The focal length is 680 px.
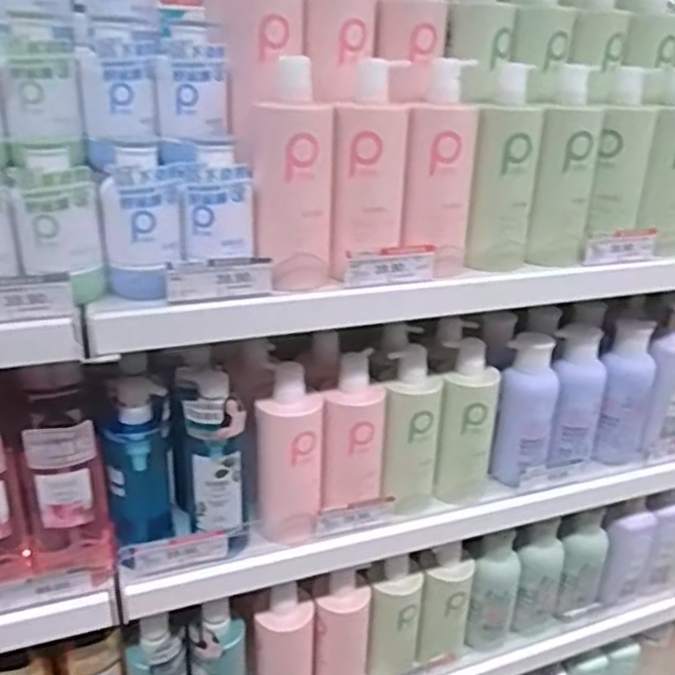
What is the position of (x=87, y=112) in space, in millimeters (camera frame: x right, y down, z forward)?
(-253, -227, 686)

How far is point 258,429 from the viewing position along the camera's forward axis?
2.491ft

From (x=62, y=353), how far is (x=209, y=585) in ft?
1.110

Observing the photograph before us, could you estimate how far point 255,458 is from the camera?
2.559 feet

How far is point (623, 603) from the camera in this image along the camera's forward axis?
1108 millimetres

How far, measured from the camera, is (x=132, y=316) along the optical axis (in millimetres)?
611

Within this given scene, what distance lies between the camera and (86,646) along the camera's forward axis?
78.9 centimetres

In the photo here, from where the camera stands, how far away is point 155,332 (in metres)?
0.623

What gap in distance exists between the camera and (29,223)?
580 millimetres

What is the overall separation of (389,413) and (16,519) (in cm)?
42.0

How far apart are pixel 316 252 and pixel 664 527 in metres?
0.791

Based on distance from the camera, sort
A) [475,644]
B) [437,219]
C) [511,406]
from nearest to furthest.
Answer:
[437,219] < [511,406] < [475,644]

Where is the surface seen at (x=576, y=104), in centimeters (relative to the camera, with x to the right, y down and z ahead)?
(26.6, -25.9, 75.5)

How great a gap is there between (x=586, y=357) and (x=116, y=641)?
2.278ft

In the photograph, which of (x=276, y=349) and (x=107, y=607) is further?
(x=276, y=349)

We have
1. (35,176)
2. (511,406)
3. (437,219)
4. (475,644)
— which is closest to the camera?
(35,176)

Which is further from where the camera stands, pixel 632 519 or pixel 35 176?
pixel 632 519

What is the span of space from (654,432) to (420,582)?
403 millimetres

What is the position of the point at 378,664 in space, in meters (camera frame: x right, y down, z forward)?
(0.057, 0.457, 0.948)

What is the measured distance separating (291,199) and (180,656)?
0.554 metres

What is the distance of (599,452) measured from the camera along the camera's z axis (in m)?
0.959

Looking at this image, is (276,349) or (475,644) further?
(475,644)

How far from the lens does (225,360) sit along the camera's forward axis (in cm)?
82.7
